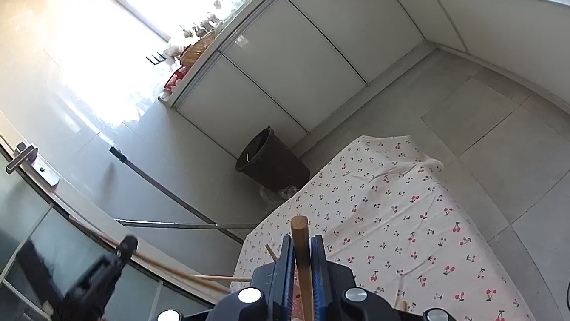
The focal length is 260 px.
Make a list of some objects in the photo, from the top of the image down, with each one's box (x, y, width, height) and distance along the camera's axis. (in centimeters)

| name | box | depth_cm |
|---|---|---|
| wicker basket | [180, 32, 35, 35] | 119.4 |
| black trash bin | [235, 127, 75, 65] | 115.5 |

